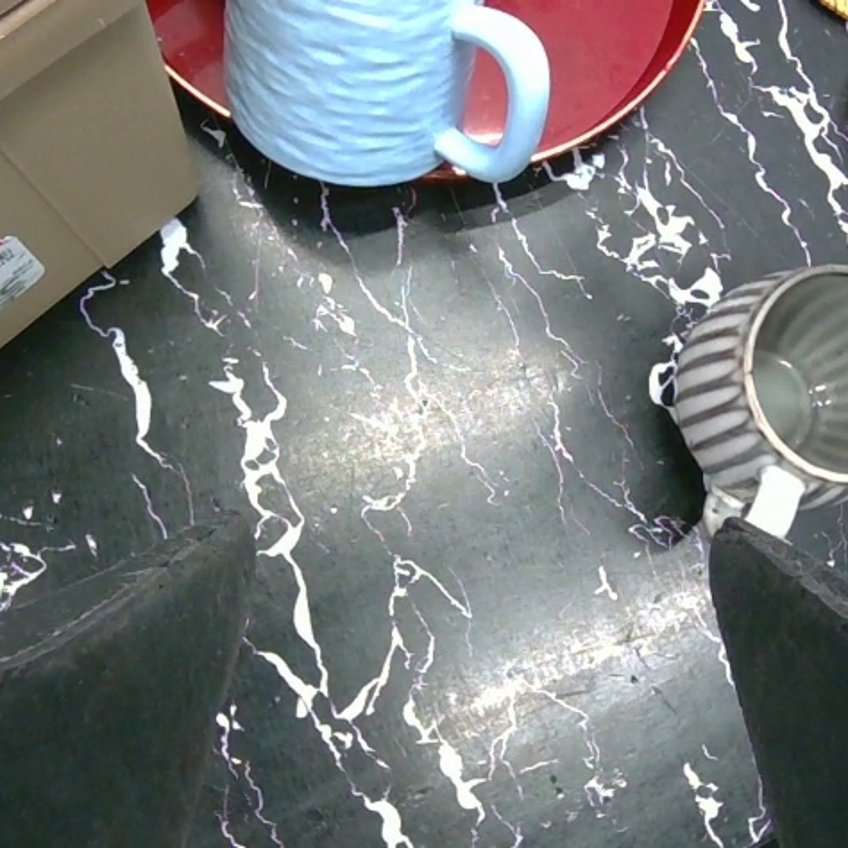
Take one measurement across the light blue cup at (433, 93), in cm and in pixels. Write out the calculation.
Actual span ≈ 12.5 cm
Edge pixels: (229, 93), (548, 93)
Apparent span = 548 - 229 = 319 px
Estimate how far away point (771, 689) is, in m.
0.117
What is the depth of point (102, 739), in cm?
9.3
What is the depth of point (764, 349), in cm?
36.3
